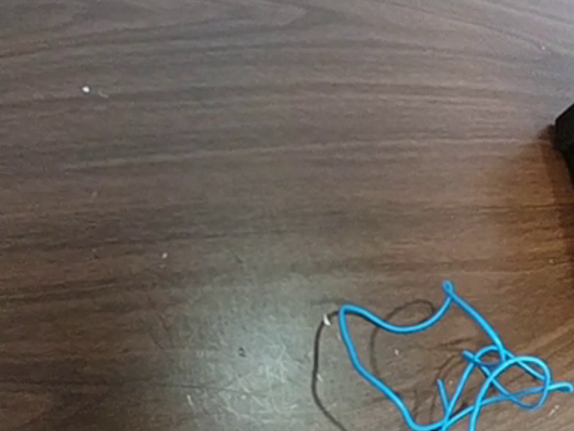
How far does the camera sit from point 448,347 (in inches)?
8.48

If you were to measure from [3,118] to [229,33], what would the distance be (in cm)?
12.6

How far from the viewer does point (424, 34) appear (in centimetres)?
30.6

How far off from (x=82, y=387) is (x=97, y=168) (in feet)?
0.30

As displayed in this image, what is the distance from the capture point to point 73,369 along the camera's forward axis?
170mm

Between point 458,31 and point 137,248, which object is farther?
point 458,31

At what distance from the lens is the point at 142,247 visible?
197 mm

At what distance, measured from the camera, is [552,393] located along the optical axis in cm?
21.9

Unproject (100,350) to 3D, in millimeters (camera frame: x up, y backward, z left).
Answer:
(-50, -176, 71)

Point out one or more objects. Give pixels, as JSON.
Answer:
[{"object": "tangled blue cable", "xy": [467, 373]}]

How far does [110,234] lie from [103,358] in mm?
50

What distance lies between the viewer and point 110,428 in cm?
16.4

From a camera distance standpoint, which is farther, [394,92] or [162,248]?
[394,92]

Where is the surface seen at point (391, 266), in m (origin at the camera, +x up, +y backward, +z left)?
(-0.024, -0.225, -0.048)

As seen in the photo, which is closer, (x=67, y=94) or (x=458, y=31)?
(x=67, y=94)

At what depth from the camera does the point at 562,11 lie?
0.39 meters

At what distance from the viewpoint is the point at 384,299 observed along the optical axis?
0.22 meters

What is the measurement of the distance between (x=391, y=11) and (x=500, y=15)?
110mm
